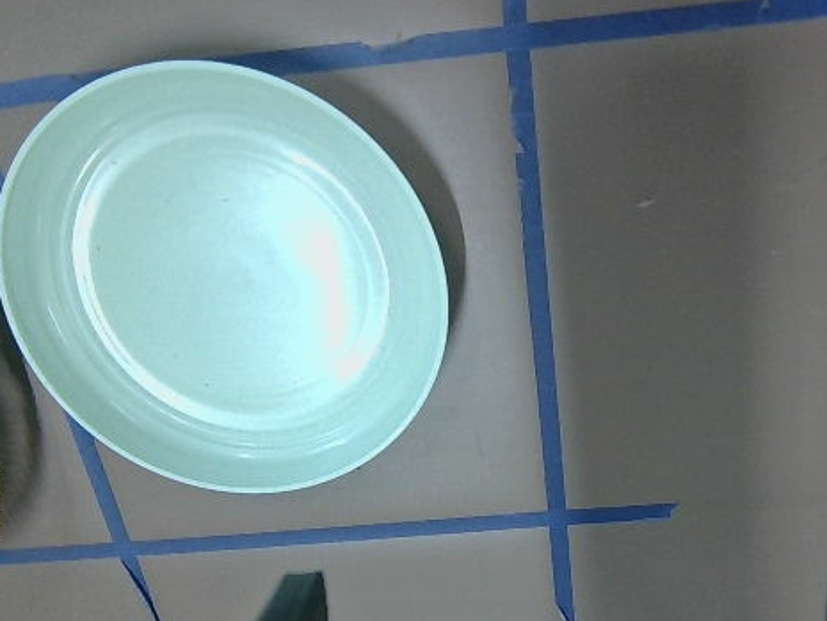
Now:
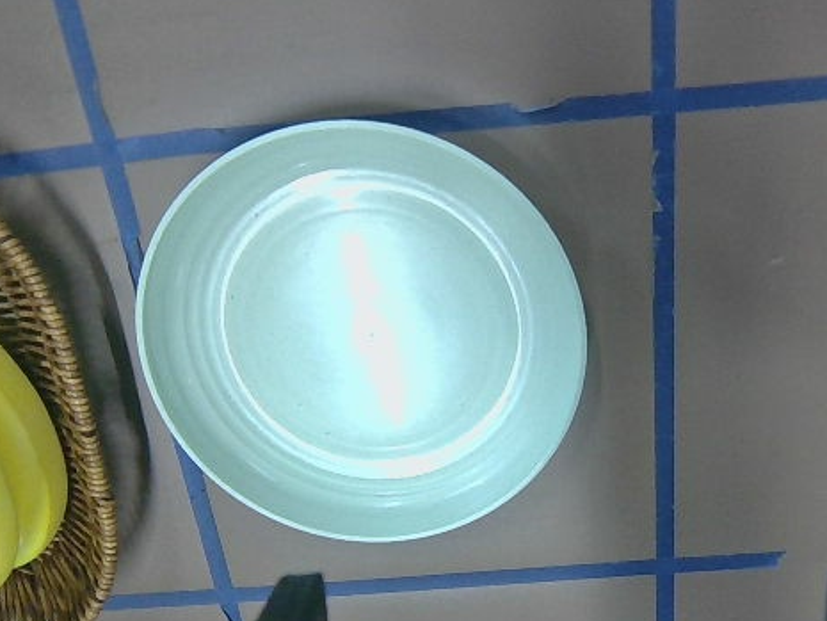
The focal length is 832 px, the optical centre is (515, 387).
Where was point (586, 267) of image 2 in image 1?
[451, 212]
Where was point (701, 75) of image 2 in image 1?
[553, 8]
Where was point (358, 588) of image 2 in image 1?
[253, 541]
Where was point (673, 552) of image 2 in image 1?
[564, 504]
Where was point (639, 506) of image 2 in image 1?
[526, 457]
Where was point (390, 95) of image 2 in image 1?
[238, 36]
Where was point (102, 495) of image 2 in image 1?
out of view
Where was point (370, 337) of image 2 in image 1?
[238, 286]
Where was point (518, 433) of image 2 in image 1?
[391, 382]
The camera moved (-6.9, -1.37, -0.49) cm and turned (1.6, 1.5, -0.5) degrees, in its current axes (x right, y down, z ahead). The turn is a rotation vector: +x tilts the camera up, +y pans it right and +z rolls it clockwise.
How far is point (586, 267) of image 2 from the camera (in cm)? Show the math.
In image 1: (451, 212)
Lens distortion: small
Corrected for the turn = (451, 212) rotated by (-1.6, -1.5, 0.5) degrees = (431, 235)
Disparity in x = 431 - 586 = -155 px
Pixels from centre = 431 - 515 = -84 px
Depth = (focal length * move right - pixels from centre * move ahead) / disparity = (832 * (-6.9) - (-84) * (-0.49)) / (-155) = (-5740.8 - 41.16) / (-155) = -5781.96 / (-155) = 37.3 cm
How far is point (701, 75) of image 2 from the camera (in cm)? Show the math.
In image 1: (553, 8)
Lens distortion: small
Corrected for the turn = (553, 8) rotated by (-1.6, -1.5, 0.5) degrees = (534, 36)
Disparity in x = 534 - 701 = -167 px
Pixels from centre = 534 - 515 = 19 px
Depth = (focal length * move right - pixels from centre * move ahead) / disparity = (832 * (-6.9) - 19 * (-0.49)) / (-167) = (-5740.8 - (-9.31)) / (-167) = -5731.49 / (-167) = 34.3 cm
